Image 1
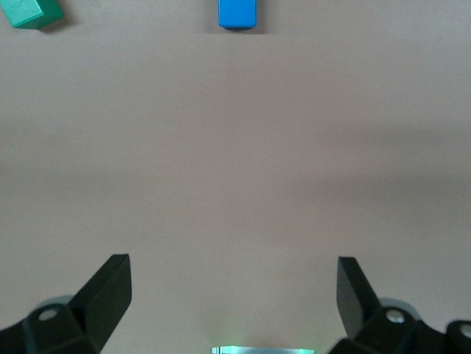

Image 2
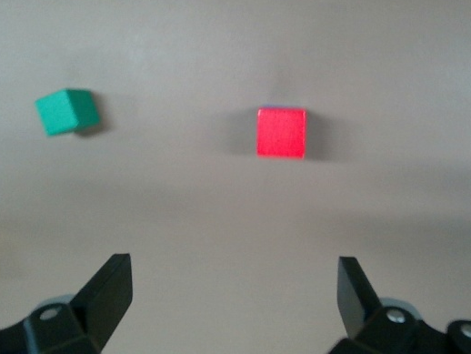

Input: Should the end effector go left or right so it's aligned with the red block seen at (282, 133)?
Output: Right, that's it.
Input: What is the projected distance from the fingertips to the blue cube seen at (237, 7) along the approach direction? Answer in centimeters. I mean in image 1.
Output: 31.5cm forward.
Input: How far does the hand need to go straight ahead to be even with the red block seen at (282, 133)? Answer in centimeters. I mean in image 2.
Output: That'd be 22.6cm.
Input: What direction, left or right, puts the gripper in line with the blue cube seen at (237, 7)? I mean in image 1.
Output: Left, that's it.
